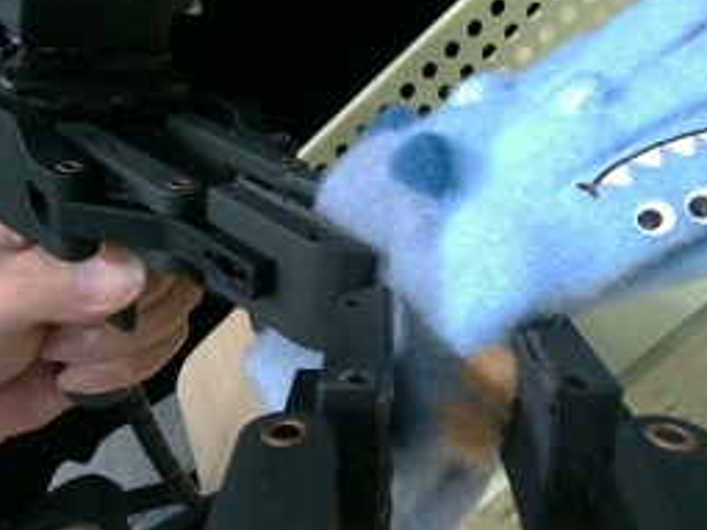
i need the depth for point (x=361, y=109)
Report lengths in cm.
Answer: about 30.6 centimeters
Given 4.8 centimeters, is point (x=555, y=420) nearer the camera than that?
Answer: no
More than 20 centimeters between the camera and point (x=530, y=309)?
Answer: no
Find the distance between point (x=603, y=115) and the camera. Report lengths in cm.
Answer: about 8.9 centimeters
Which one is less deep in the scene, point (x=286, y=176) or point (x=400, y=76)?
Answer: point (x=286, y=176)
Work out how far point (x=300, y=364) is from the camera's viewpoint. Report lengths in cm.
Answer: about 12.9 centimeters
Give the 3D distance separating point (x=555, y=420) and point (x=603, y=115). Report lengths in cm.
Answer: about 4.7 centimeters
